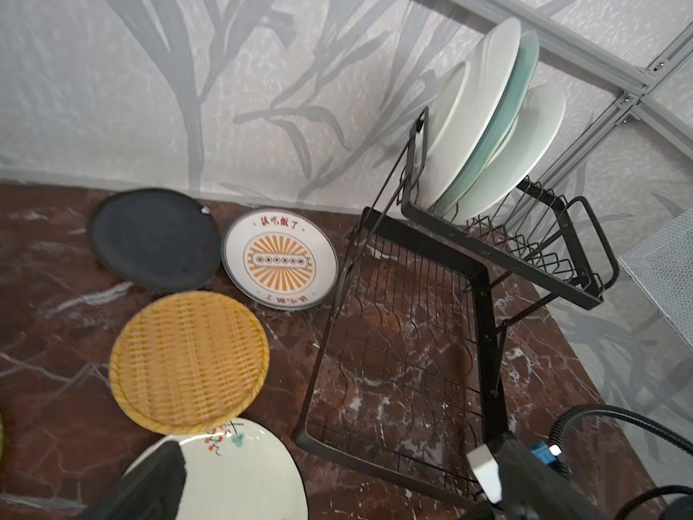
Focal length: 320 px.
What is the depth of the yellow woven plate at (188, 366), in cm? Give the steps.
Physical span ≈ 17.2 cm
Opposite edges: (189, 291), (189, 433)
Span in the image = 433 − 291 = 142 px
Depth = focal length × physical span / span in the image = 320 × 17.2 / 142 = 38.8 cm
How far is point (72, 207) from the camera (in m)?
0.469
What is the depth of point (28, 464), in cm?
30.7
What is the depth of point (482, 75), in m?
0.295
